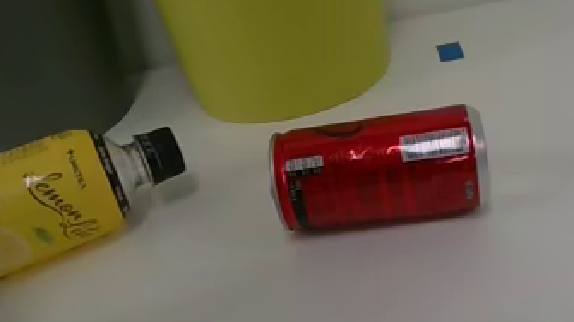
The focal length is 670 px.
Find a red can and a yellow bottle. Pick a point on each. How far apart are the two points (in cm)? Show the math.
Red can: pixel (439, 161), depth ≈ 32.0 cm
Yellow bottle: pixel (35, 202), depth ≈ 35.3 cm
Gap in the image plane ≈ 20.9 cm
Depth gap = 35.3 - 32.0 = 3.3 cm
Straight-line distance = √(gap in the image plane² + depth gap²) = √(20.9² + 3.3²) = 21.2 cm
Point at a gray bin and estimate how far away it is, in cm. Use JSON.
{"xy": [17, 21], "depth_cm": 45.8}
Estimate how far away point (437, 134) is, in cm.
32.4
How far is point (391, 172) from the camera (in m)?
0.32
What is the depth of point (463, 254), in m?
0.32
